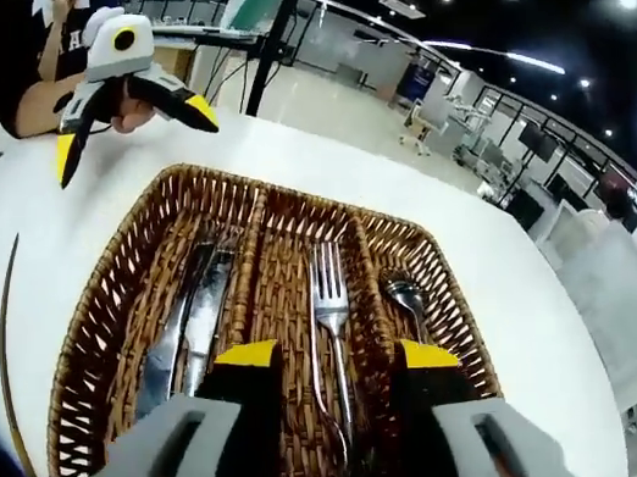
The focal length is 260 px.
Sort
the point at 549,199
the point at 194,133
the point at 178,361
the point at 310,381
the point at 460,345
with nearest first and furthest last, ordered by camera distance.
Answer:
the point at 178,361, the point at 310,381, the point at 460,345, the point at 194,133, the point at 549,199

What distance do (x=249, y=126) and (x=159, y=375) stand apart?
16.07 inches

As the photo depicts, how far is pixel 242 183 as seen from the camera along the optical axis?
7.88 inches

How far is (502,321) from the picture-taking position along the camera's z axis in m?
0.255

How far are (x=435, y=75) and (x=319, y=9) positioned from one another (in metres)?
3.104

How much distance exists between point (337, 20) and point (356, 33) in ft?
1.829

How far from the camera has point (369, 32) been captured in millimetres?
4357

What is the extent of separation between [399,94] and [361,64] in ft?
3.751

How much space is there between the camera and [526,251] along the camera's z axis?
1.535 ft

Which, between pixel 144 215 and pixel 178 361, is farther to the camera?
pixel 144 215

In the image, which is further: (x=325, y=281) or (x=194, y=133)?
(x=194, y=133)

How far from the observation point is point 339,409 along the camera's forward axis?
0.134 m

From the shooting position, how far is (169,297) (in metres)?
0.153

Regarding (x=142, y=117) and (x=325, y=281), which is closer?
(x=325, y=281)

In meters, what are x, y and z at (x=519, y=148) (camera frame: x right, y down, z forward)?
(3.922, -1.751, 3.716)

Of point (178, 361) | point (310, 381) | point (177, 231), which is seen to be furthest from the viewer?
point (177, 231)

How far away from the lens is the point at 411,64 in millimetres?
4691

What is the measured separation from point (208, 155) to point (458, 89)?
21.082 feet

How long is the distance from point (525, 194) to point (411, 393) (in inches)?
172.15

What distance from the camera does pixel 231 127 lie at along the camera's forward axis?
38.8 cm

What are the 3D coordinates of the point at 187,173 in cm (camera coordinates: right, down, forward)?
(-10.8, -5.1, 18.7)

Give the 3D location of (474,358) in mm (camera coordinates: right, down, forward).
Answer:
(112, 90, 150)

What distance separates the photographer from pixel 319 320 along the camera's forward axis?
179 millimetres
